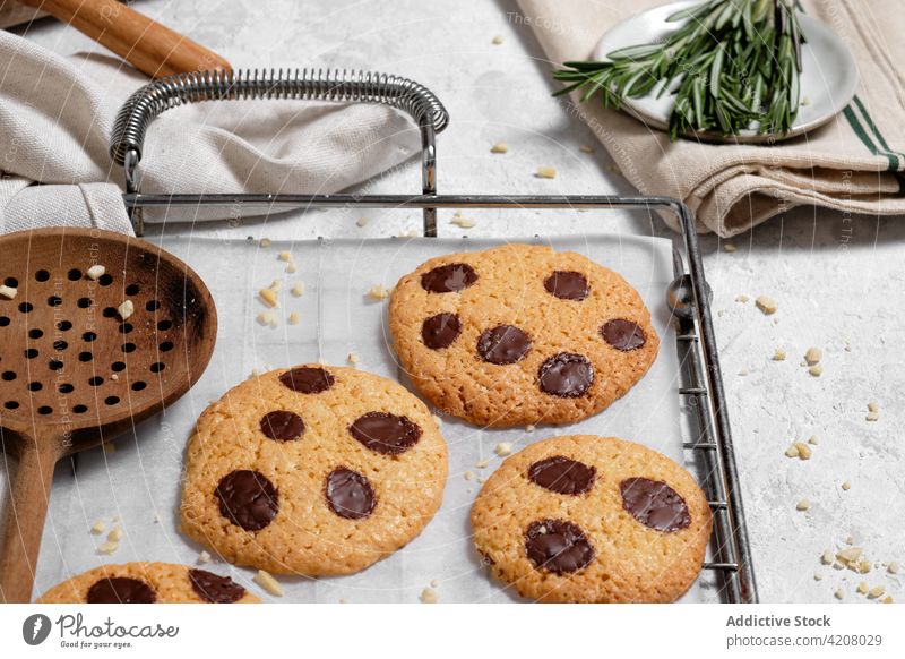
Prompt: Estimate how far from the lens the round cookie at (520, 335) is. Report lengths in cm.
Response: about 54.4 cm

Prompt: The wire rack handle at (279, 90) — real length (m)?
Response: about 0.120 m

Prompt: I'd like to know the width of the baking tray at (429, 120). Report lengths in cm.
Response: about 22.5 cm

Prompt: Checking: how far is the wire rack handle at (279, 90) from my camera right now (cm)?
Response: about 59.3 cm

